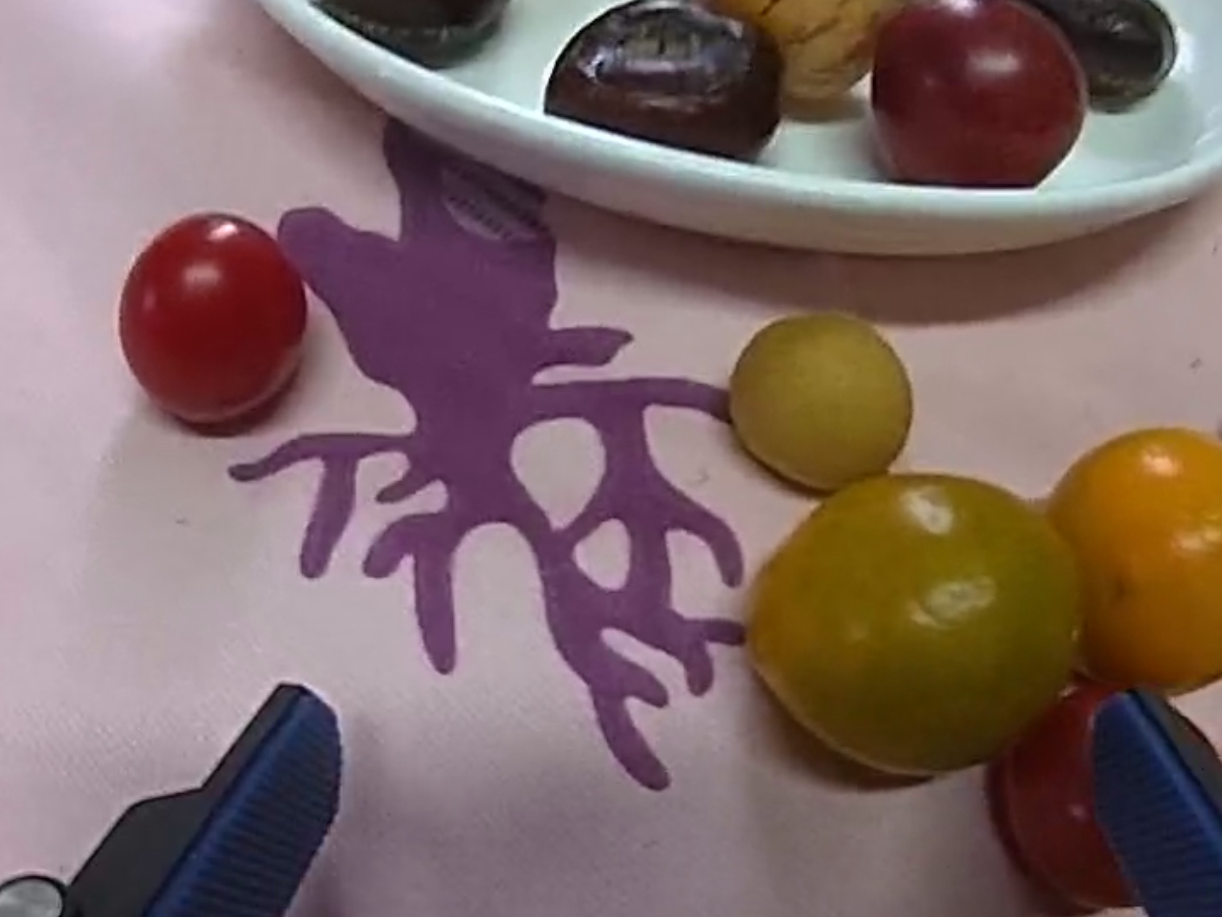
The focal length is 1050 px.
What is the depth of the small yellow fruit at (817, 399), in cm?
15.1
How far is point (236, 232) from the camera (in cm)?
14.0
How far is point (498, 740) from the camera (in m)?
0.130
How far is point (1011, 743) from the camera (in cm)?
12.5
